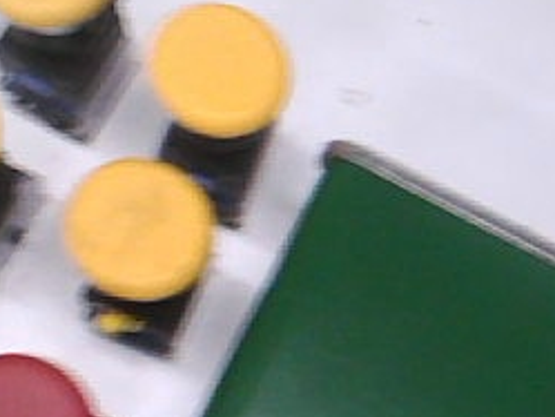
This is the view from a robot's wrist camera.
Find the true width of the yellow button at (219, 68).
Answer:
1.5 inches wide.
